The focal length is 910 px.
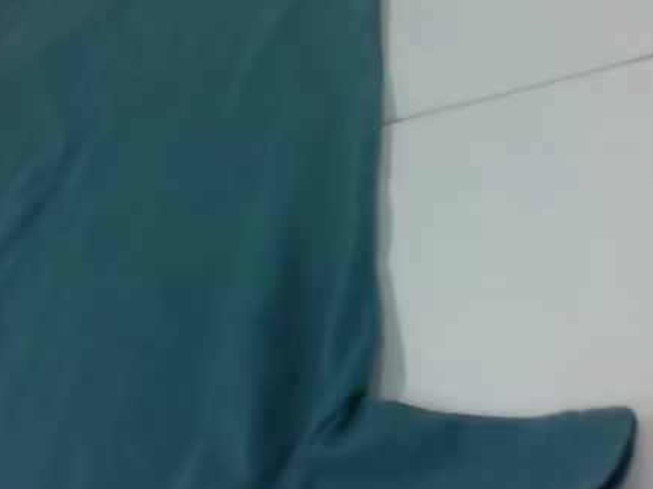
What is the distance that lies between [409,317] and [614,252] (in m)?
0.07

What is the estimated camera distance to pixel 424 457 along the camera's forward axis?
10.24 inches

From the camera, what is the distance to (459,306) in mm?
290

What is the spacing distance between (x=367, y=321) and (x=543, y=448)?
7.1cm

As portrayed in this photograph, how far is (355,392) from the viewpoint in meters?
0.28

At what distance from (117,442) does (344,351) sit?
7.7 centimetres

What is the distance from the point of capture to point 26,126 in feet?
1.52

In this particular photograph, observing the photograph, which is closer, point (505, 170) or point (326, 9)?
point (505, 170)

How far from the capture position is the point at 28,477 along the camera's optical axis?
0.30 meters

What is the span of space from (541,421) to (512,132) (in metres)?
0.12

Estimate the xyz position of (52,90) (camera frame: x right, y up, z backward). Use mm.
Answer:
(-145, 82, -480)

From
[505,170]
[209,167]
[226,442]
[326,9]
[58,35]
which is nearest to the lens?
[226,442]

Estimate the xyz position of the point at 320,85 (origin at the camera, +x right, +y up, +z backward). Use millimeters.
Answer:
(-3, 69, -396)

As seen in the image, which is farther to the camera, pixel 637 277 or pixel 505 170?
pixel 505 170

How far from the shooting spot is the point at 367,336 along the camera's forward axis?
11.50 inches

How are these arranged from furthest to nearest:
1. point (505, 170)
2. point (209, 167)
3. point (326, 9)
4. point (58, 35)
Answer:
1. point (58, 35)
2. point (326, 9)
3. point (209, 167)
4. point (505, 170)

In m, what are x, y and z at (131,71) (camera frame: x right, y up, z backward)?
(-0.100, 0.088, -0.463)

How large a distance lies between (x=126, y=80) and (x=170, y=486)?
251 mm

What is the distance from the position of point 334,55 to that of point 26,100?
177 millimetres

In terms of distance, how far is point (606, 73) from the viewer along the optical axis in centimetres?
34.0

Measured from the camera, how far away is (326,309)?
30.5 centimetres

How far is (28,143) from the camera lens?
45.0 cm

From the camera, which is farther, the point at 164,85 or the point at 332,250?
the point at 164,85
